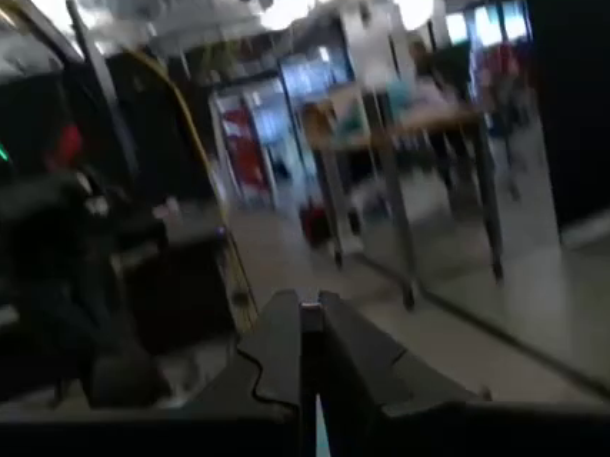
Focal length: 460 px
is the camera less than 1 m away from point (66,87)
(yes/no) no
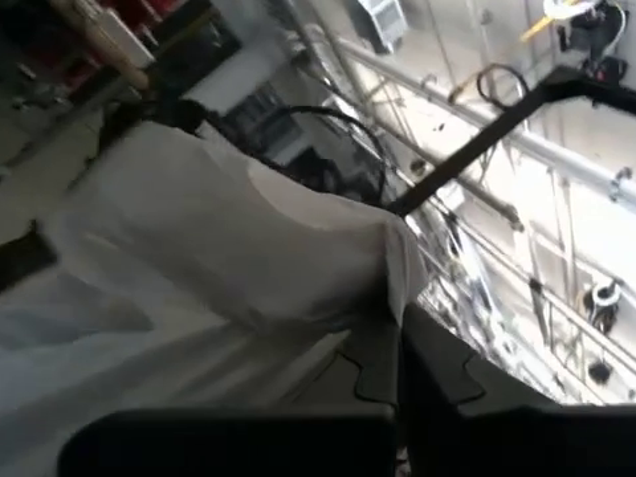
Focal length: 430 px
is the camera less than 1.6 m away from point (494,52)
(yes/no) no
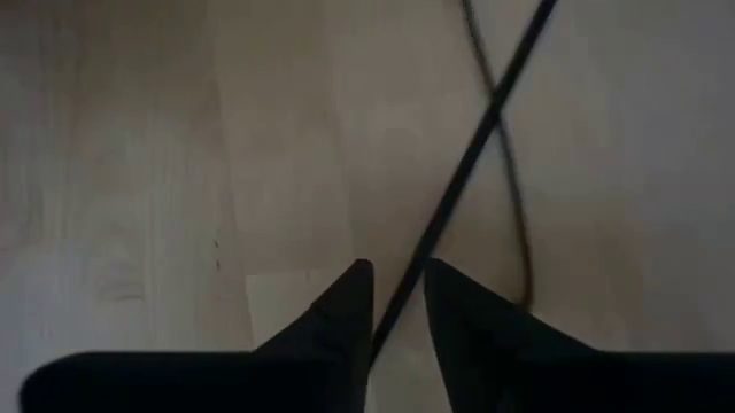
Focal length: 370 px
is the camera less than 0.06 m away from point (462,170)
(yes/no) no
